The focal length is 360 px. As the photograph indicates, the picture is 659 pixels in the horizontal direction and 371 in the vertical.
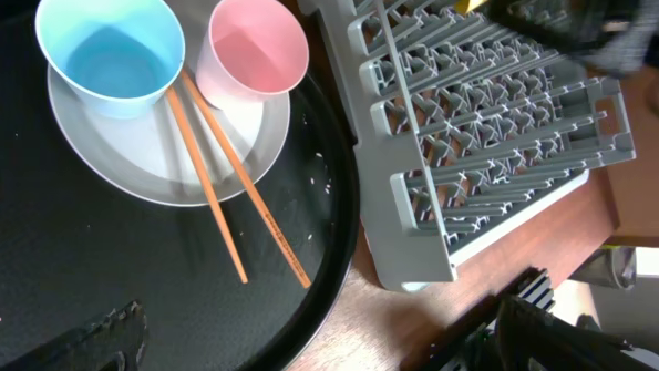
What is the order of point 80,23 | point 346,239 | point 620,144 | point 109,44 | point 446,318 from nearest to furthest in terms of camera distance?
point 80,23 < point 109,44 < point 346,239 < point 446,318 < point 620,144

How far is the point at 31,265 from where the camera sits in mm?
245

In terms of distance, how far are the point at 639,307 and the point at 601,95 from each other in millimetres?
2350

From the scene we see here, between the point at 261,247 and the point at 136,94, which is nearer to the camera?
the point at 136,94

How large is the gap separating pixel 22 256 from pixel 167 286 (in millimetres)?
99

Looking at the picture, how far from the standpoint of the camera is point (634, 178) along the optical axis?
0.716 m

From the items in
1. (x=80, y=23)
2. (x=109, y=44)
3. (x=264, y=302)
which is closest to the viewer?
(x=80, y=23)

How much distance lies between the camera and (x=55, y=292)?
0.251m

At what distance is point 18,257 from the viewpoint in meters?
0.242

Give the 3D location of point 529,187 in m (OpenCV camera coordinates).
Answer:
(0.261, 0.003, 0.469)

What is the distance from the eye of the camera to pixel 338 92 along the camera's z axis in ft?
1.289

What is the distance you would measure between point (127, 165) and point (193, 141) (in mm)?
53

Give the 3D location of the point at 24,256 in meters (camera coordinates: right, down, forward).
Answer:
(-0.212, 0.049, 0.243)

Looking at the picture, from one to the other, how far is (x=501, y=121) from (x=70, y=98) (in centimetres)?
52.9

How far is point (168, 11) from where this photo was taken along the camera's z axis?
224 mm

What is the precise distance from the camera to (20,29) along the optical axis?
255 millimetres

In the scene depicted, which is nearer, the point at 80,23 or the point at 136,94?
the point at 80,23

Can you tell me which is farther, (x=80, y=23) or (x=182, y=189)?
(x=182, y=189)

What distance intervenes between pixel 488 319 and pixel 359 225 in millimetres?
232

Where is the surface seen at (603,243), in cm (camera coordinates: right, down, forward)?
(59.9, 12.6, 78.8)

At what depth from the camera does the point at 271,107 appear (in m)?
0.346

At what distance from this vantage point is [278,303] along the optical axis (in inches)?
13.34

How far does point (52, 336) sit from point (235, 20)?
0.266m
